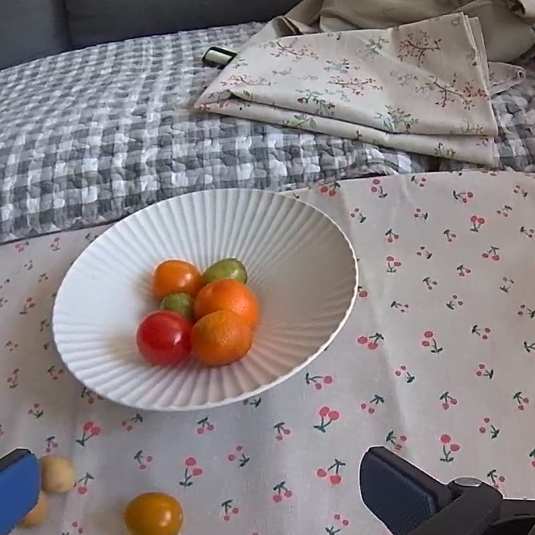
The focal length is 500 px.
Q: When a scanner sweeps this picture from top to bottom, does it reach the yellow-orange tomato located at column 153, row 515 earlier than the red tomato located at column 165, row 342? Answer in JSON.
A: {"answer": "no"}
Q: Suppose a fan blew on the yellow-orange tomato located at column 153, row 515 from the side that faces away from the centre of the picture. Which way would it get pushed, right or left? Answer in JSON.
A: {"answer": "right"}
